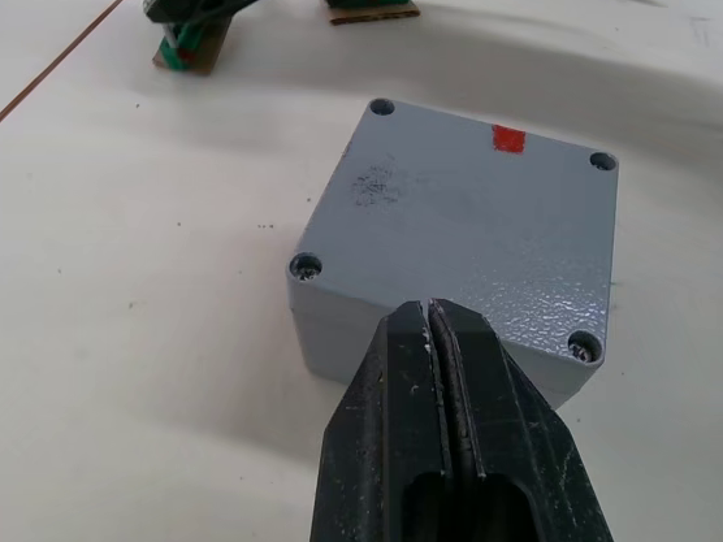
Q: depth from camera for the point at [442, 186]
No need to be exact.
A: 14 centimeters.
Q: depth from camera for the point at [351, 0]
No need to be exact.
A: 27 centimeters.
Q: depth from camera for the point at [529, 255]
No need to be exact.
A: 12 centimeters.
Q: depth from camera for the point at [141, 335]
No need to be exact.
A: 17 centimeters.
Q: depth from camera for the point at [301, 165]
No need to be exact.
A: 21 centimeters.
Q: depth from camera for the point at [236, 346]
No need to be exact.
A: 17 centimeters.
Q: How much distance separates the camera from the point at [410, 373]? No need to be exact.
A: 7 centimeters.
